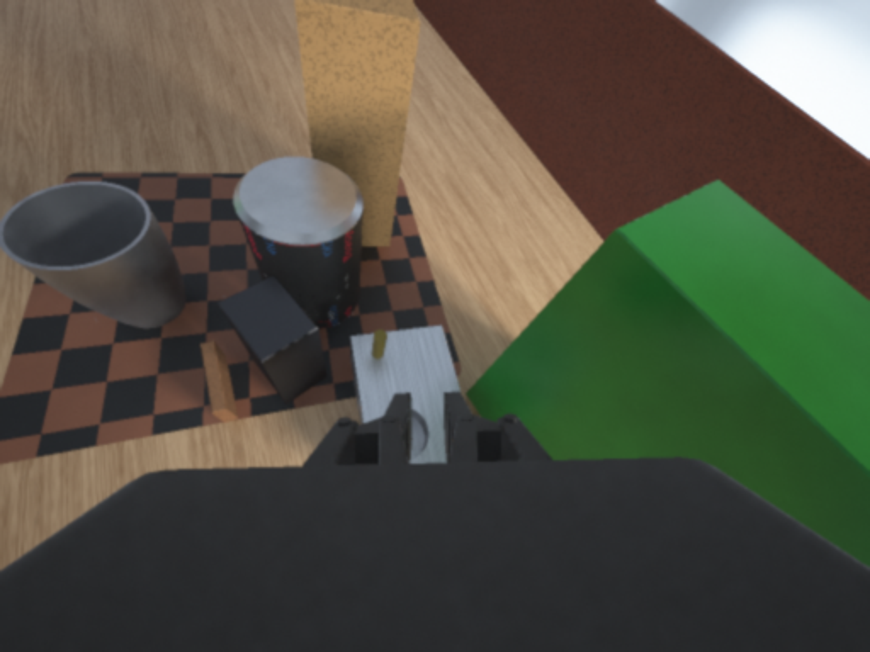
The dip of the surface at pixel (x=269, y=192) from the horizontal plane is 0°.
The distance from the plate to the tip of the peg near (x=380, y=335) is 1.1 inches.
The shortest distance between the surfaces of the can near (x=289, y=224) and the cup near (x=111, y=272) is 1.9 inches.
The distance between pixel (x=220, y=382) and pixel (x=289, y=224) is 4.5 inches.
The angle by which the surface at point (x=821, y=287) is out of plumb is 90°.
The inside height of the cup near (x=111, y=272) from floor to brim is 3.1 inches.
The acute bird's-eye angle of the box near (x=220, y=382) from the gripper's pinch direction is 67°.
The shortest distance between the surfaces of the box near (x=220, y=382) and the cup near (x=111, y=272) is 1.6 inches.
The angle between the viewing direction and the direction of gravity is 32°.
